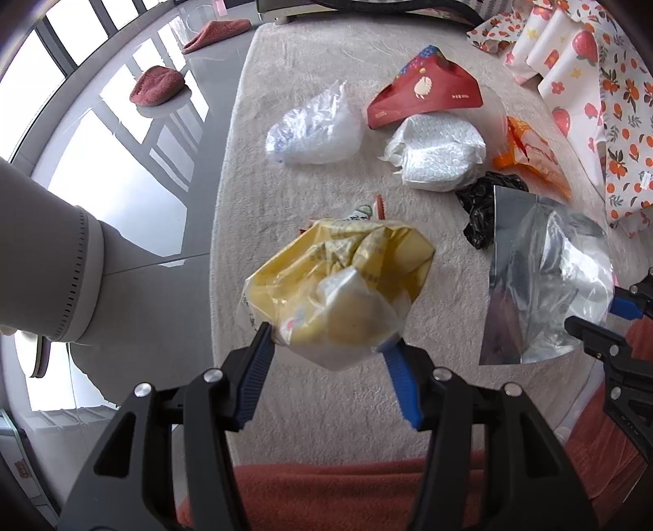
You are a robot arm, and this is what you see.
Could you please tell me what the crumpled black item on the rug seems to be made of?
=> It seems to be made of thin plastic.
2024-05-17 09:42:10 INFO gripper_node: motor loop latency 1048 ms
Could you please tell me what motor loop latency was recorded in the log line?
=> The recorded motor loop latency was 1048 ms.
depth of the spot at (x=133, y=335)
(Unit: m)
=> 0.250 m
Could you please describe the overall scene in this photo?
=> A black gripper with blue pads is positioned near a yellow plastic bag or wrapper above a pale rug strewn with crumpled packaging. Around the rug is a shiny grey tiled floor with a pair of reddish slippers on it, and fabric printed with strawberries and oranges lies to one side. Part of another dark gripper or robot arm can be seen at the right edge.
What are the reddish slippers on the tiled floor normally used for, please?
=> They are normally worn on the feet to keep them comfortable indoors.
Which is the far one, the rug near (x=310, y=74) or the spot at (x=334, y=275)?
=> The rug near (x=310, y=74)
